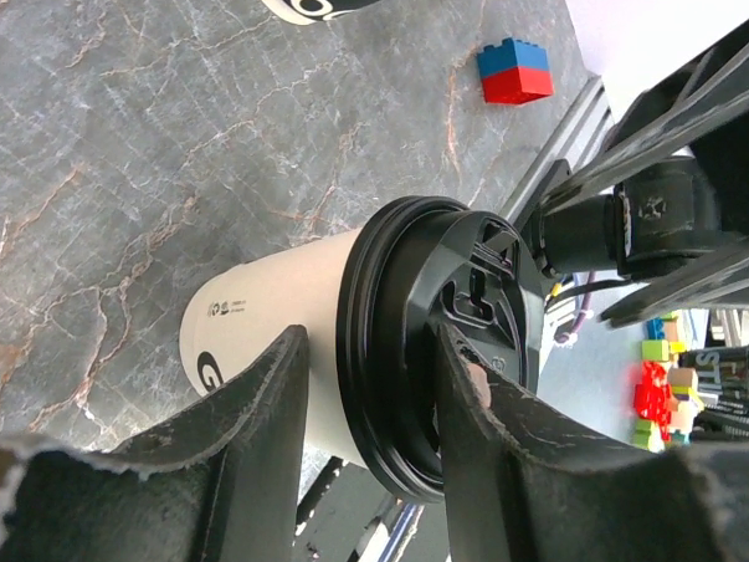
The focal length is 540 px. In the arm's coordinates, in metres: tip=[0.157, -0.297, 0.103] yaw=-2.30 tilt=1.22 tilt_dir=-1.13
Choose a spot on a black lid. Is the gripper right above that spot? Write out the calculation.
Black lid: at (440, 262)
Going straight down, the gripper lands at: (196, 345)
Error right in the image: about 0.004 m
Error up in the image: about 0.020 m
Image right, in the arm's axes = (cos(yaw), sin(yaw)) = (cos(-2.30), sin(-2.30)) = (-0.666, -0.746)
Image up, in the arm's axes = (-sin(yaw), cos(yaw)) = (0.746, -0.666)
Move = error right * image right + error up * image up = 0.004 * (-0.666, -0.746) + 0.020 * (0.746, -0.666) = (0.012, -0.016) m
New position = tip + move = (0.157, -0.297) + (0.012, -0.016) = (0.169, -0.313) m
Distance to move = sqrt(0.012^2 + (-0.016)^2) = 0.02000 m
Lined up (within 0.02 m)? 0.02000 >= 0.02, so no
